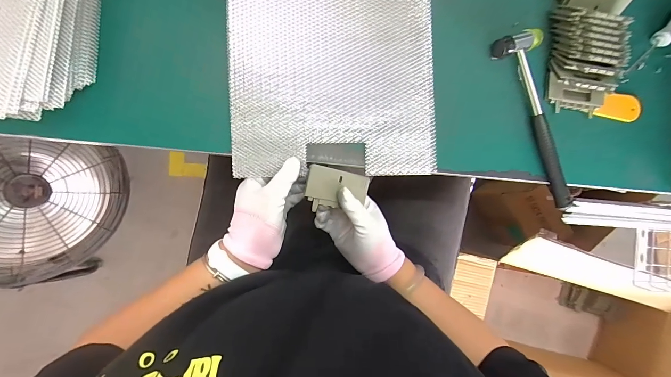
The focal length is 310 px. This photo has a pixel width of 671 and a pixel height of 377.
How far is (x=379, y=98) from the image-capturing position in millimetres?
387

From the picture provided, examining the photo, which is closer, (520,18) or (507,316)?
(520,18)

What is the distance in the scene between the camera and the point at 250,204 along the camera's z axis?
360 mm

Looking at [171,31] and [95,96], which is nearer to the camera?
[95,96]

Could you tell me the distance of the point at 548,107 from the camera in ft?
1.43

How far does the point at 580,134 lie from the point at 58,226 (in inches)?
48.26

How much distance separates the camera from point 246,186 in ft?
1.23

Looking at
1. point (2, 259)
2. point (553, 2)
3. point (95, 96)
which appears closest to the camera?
point (95, 96)

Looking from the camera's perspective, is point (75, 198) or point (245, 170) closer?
point (245, 170)

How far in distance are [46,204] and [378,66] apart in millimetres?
864

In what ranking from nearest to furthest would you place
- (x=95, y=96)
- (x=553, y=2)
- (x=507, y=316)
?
(x=95, y=96) < (x=553, y=2) < (x=507, y=316)

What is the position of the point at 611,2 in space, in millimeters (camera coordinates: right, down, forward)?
(374, -252, 421)

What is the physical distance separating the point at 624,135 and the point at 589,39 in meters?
0.27

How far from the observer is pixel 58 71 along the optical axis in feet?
0.98

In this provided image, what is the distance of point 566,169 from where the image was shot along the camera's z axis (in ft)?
2.19

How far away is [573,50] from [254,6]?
1.342 ft

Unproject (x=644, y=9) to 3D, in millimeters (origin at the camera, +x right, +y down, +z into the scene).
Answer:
(495, -288, 497)

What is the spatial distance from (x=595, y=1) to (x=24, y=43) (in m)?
0.66

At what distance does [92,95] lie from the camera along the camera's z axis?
35.0 cm

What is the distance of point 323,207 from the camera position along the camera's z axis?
0.40 m

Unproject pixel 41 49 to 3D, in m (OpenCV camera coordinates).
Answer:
(-0.274, -0.129, 0.288)

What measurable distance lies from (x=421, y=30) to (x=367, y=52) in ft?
0.24

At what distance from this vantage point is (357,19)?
1.278ft
